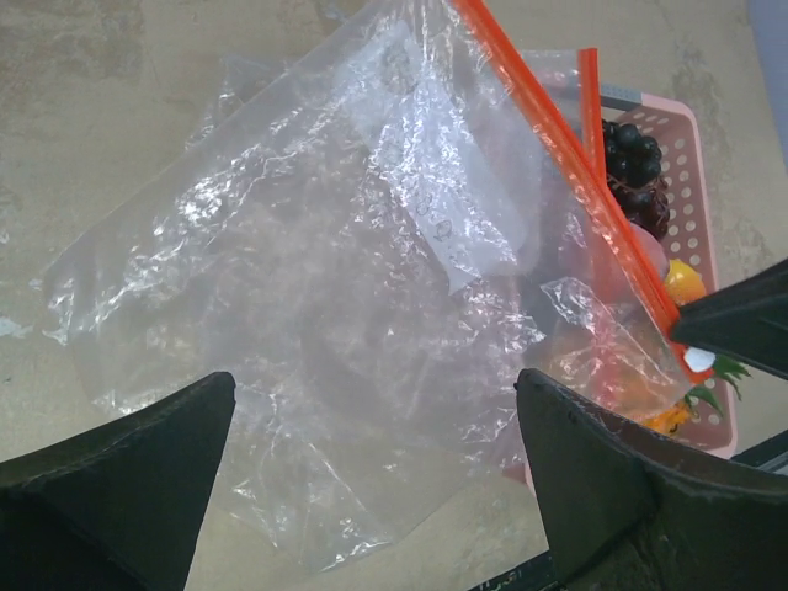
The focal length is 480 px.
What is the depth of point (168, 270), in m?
0.305
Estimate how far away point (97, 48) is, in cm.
30.5
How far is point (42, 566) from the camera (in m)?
0.067
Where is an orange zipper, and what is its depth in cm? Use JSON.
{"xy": [559, 140], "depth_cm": 21.8}
